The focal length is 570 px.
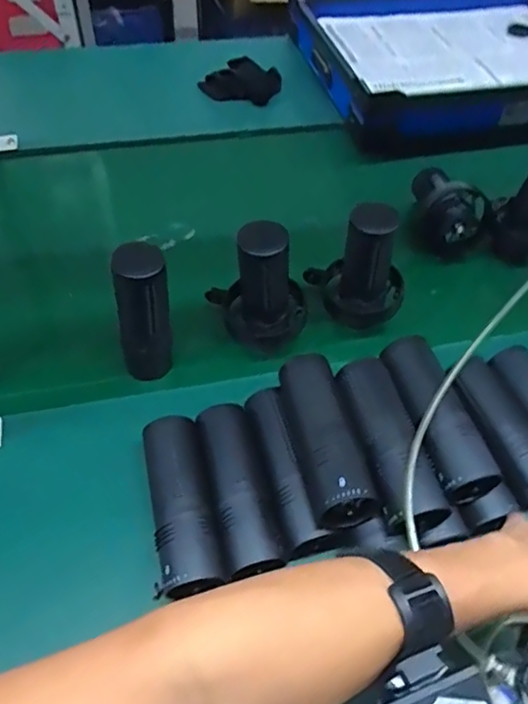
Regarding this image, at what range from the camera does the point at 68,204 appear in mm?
1535

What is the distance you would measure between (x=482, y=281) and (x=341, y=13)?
735 mm

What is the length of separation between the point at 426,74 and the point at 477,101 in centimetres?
17.1

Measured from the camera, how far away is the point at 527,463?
1.808 ft

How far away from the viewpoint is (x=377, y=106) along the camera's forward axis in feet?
3.10

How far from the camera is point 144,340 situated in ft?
2.05

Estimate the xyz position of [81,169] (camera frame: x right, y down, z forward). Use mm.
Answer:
(-473, -473, 1464)

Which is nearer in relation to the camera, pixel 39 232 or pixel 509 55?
pixel 509 55

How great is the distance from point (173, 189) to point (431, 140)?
819mm

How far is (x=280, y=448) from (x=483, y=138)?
2.638 ft

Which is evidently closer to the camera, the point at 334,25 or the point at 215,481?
the point at 215,481

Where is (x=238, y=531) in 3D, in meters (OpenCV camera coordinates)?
(-0.022, 0.160, 0.506)

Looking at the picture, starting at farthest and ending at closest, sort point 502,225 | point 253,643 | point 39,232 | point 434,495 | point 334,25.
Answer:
point 39,232 → point 334,25 → point 502,225 → point 434,495 → point 253,643

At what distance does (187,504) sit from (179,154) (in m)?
1.23

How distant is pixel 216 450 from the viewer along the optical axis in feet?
1.82

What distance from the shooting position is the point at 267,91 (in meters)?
1.06

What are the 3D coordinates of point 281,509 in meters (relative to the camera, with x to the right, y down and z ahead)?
(0.016, 0.144, 0.518)

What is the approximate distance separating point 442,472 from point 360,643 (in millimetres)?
244

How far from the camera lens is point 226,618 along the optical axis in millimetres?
270

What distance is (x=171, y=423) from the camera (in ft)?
1.86

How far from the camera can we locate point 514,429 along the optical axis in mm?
573

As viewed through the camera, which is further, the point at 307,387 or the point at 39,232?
the point at 39,232

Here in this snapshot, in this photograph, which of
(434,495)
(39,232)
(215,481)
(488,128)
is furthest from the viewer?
(39,232)
